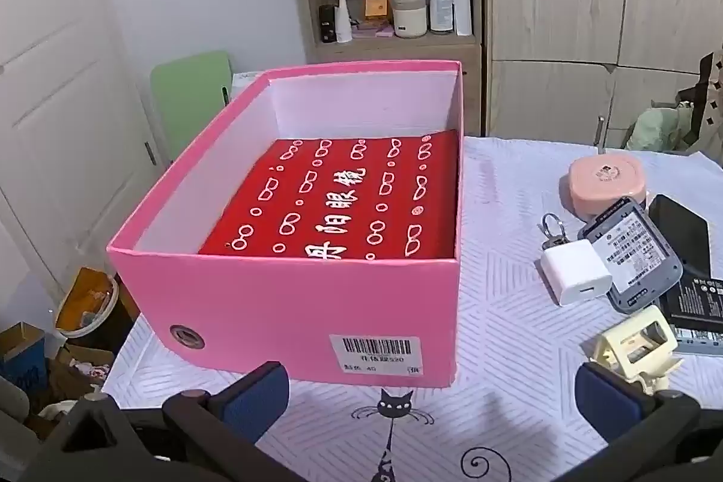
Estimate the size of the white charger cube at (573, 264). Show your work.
Physical span ≈ 4.6 cm
Edge pixels: (565, 243), (587, 300)
Span in the image = √((587 - 565)² + (300 - 243)²) = 61 px
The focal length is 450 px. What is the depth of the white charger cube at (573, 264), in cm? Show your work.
Distance = focal length · physical span / span in the image = 450 · 4.6 / 61 = 33.9 cm
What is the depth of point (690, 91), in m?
1.111
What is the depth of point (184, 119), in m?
1.504
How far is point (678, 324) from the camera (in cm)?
29.3
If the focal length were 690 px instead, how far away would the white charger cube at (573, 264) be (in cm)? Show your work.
Distance = focal length · physical span / span in the image = 690 · 4.6 / 61 = 52.0 cm
